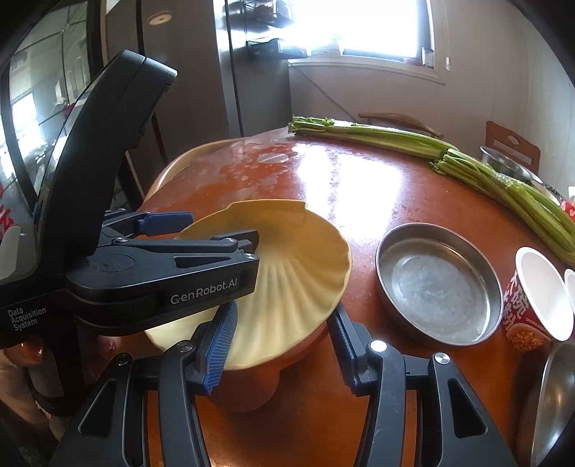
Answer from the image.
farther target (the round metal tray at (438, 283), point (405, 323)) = round metal tray at (438, 283)
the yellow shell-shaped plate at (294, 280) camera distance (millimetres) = 143
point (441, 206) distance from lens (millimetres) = 262
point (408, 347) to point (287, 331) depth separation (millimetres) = 26
